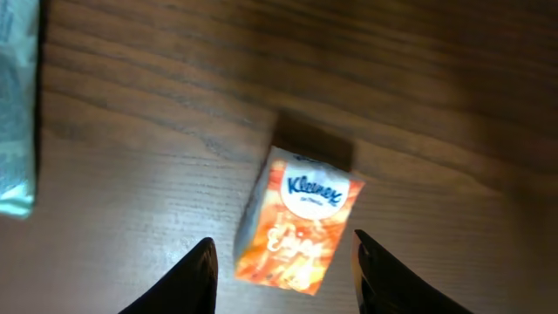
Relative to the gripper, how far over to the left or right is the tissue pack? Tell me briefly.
1.2 centimetres to the right, more or less.
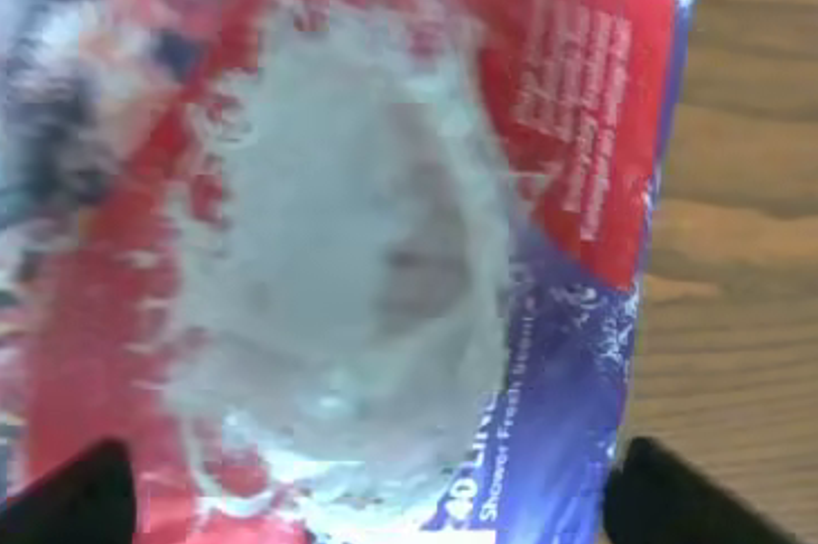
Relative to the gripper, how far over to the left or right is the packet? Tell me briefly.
0.7 centimetres to the left, more or less.
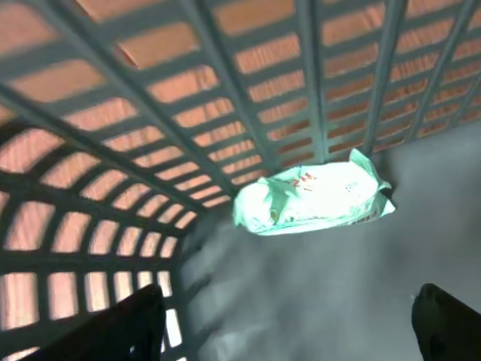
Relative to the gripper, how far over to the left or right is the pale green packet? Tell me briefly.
1.9 centimetres to the right, more or less.
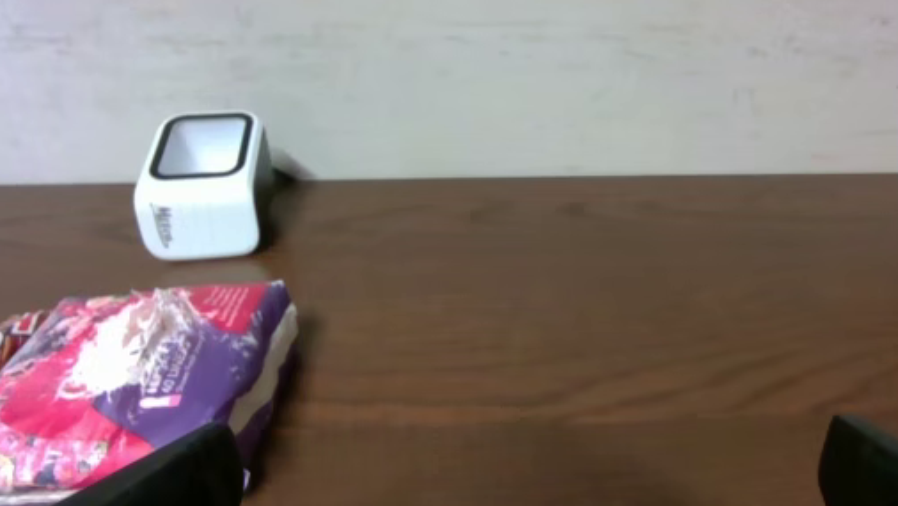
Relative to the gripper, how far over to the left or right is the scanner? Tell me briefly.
24.1 centimetres to the left, more or less.
